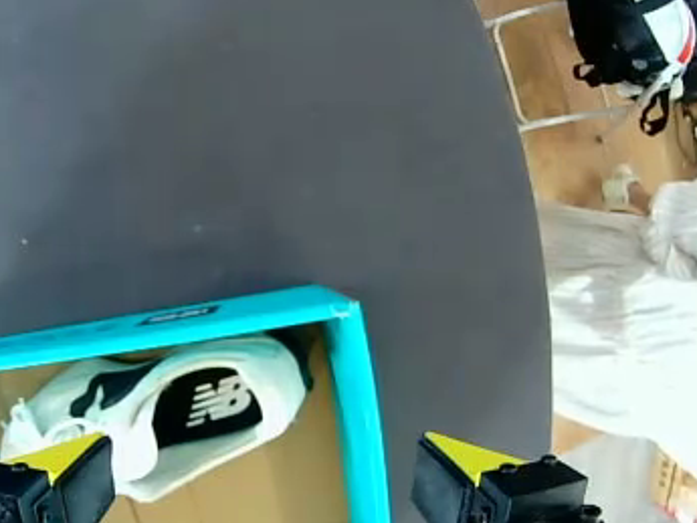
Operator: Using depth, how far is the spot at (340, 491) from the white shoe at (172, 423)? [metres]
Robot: Best guess: 0.178 metres.
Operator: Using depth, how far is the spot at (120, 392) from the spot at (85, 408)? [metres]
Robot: Best guess: 0.038 metres.
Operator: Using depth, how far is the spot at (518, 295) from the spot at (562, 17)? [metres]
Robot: Best guess: 1.487 metres.
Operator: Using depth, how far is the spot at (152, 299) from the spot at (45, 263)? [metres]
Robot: Best guess: 0.112 metres.
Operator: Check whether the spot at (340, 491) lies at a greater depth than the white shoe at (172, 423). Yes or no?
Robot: Yes
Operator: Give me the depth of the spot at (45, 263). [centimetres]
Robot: Maybe 31.7 centimetres.
